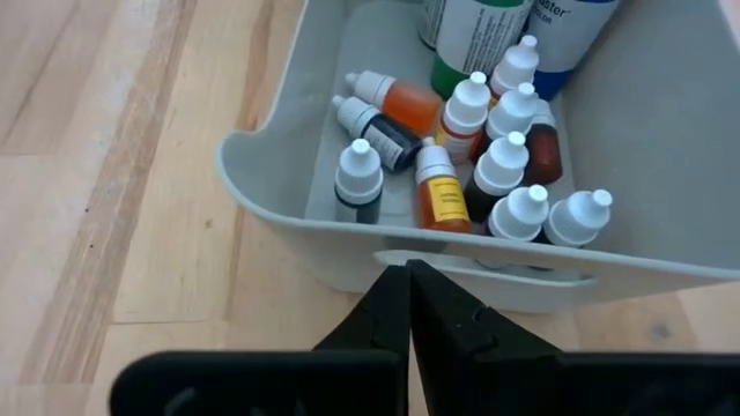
### Which half, bottom or top, does the bin @ (645, 104) occupy after the frame is given a three-quarter turn clockwise? Format: JSON
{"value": "top"}

### If the small dropper bottle @ (497, 177) were pushed directly away from the stray bottle @ (368, 125), would it move to the right or left in the image? Format: JSON
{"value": "right"}

